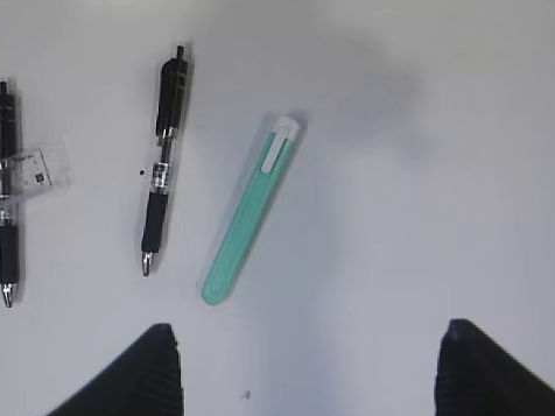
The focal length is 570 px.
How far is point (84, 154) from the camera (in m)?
0.379
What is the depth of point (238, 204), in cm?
36.7
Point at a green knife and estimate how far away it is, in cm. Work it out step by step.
Position in the image: (251, 211)
Opposite edges: (210, 304), (292, 119)
Apparent size = √((292 - 210)² + (304 - 119)²) = 202 px
Actual size ≈ 12.8 cm
Depth = focal length × actual size / apparent size = 570 × 12.8 / 202 = 36.1 cm
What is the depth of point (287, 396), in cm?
36.5
